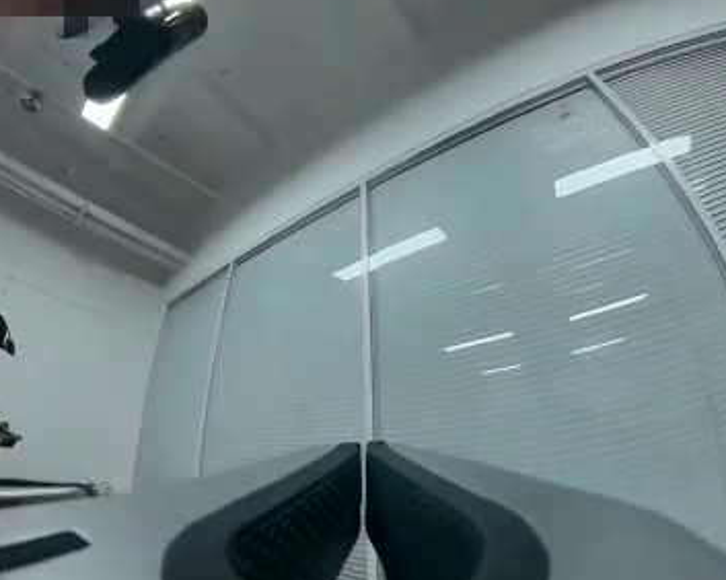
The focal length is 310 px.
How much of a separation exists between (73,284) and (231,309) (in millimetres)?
1643

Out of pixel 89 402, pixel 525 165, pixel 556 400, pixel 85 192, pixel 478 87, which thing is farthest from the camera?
pixel 85 192

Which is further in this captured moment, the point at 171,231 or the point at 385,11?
the point at 171,231

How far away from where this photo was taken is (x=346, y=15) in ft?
5.613

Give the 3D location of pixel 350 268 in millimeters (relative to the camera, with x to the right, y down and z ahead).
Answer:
(-52, -91, 1305)

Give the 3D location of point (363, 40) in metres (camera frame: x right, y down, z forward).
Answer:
(0.002, -1.758, 1.848)

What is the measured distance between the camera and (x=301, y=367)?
124.3 cm

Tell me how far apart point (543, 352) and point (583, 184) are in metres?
0.557

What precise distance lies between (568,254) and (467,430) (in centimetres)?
57.5

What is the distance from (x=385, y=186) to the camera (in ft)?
4.570

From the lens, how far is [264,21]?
1.721 metres

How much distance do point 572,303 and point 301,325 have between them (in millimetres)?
1032

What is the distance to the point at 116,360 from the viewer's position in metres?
2.099

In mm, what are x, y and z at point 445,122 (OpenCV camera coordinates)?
(385, -785, 1331)

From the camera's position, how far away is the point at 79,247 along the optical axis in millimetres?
2150

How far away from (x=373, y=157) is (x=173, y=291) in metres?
2.127

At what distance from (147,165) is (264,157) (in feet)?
3.906

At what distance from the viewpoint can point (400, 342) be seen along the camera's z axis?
3.354ft

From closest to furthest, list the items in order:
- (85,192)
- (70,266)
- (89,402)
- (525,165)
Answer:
1. (525,165)
2. (89,402)
3. (70,266)
4. (85,192)

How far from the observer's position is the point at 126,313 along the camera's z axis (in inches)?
91.00

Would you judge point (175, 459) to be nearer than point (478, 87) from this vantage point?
No

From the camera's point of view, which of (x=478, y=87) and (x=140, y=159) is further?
(x=140, y=159)

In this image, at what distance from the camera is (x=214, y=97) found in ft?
7.099
